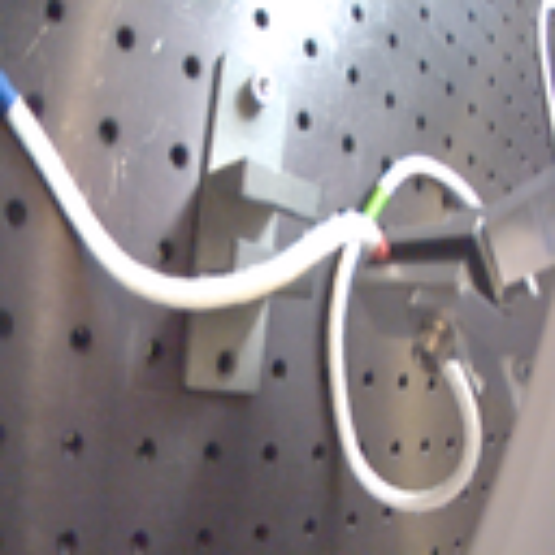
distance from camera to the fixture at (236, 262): 0.126 m
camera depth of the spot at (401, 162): 0.200 m
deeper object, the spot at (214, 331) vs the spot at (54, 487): The spot at (214, 331)
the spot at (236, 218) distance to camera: 0.151 m
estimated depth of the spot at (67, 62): 0.121 m
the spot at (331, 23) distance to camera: 0.181 m
